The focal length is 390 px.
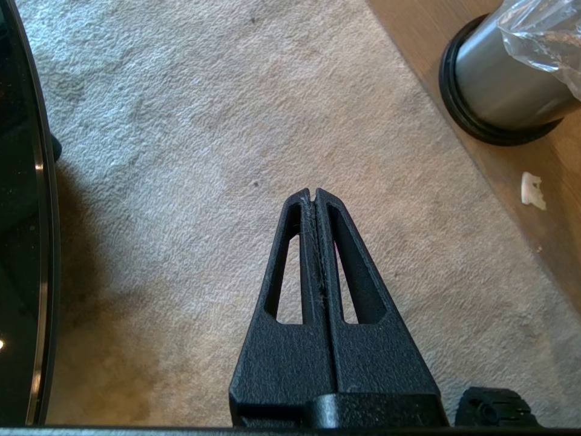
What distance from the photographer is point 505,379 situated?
66.0 centimetres

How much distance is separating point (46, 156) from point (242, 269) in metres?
0.45

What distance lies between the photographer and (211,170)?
0.66 metres

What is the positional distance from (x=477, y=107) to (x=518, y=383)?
1.516 feet

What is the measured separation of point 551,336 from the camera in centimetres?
67.1

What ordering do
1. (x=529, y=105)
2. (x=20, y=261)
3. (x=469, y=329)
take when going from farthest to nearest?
(x=469, y=329), (x=529, y=105), (x=20, y=261)

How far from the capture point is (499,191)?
2.257 ft

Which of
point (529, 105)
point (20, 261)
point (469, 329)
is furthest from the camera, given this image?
point (469, 329)

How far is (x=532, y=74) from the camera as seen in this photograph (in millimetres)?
525

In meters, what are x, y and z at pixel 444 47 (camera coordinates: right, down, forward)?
(0.270, -0.300, 0.708)

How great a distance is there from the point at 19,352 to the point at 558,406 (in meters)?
0.79

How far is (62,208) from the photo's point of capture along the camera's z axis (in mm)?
639

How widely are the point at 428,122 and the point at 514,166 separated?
0.17 metres

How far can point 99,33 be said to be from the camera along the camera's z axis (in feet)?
2.19

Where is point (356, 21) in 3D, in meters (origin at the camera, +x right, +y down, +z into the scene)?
(0.115, -0.343, 0.699)

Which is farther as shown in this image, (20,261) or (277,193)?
(277,193)

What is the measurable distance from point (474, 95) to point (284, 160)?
32.7 cm

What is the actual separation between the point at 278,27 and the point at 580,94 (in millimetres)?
473

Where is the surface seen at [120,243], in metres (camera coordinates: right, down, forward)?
(-0.282, 0.042, 0.641)

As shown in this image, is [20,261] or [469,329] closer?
[20,261]

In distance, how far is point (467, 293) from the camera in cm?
66.9

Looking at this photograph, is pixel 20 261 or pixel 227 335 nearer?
pixel 20 261

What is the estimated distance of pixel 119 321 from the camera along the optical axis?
0.63 m
